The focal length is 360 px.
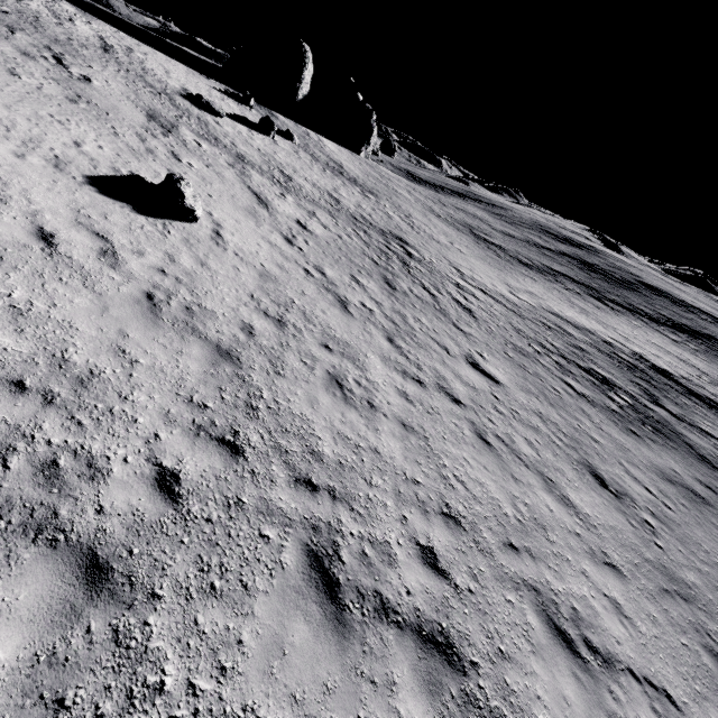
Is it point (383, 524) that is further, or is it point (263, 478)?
point (383, 524)

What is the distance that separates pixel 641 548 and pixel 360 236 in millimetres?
17127

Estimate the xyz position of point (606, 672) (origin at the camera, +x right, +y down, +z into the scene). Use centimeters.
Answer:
(386, 490, 561)

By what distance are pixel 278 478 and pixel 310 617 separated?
6.20 ft

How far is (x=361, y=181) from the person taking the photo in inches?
1417

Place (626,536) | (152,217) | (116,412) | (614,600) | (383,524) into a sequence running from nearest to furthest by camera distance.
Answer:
(116,412) < (383,524) < (614,600) < (626,536) < (152,217)

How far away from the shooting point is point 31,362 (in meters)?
4.98

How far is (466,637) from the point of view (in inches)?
199

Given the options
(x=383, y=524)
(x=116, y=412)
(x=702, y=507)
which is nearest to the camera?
(x=116, y=412)

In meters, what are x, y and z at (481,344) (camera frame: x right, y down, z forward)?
(5.07, -0.58, 14.83)

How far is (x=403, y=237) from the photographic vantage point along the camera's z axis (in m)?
25.0

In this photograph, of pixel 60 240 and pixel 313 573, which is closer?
pixel 313 573

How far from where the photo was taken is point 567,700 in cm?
499

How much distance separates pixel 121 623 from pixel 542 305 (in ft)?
93.5

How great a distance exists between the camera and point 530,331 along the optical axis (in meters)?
19.7

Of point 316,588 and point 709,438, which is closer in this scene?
point 316,588

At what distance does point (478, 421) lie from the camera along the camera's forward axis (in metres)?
9.86

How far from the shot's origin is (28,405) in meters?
4.55

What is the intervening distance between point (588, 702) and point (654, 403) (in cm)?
1766

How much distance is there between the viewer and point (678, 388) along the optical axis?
2180cm

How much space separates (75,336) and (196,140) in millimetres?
15831

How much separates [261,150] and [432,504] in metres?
24.4

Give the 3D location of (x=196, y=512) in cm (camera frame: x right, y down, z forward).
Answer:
(-208, 197, 461)
